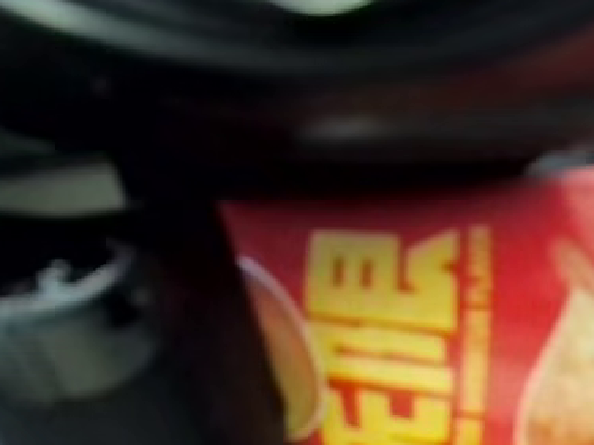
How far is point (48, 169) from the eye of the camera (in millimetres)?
55

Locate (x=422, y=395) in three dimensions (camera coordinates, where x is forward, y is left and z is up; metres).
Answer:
(0.072, -0.020, -0.028)

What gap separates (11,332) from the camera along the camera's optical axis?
51 mm

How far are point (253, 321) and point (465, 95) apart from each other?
0.144ft

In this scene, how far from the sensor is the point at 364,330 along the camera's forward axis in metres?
0.074

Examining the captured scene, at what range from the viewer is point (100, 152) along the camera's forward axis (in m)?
0.055

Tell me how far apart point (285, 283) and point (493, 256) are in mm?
34

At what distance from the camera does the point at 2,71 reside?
4.9cm

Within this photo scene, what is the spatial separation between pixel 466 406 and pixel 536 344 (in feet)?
0.048

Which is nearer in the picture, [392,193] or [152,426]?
[152,426]

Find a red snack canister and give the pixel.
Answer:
[564, 332]

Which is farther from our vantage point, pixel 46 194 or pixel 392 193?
pixel 392 193

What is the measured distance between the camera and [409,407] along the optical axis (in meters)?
0.073

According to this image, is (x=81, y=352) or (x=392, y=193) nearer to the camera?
(x=81, y=352)

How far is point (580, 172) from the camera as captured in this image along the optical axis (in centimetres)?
7.2

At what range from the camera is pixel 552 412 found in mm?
67

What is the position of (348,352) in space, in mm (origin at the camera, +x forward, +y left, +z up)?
(75, -8, -21)

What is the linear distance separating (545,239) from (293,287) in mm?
41
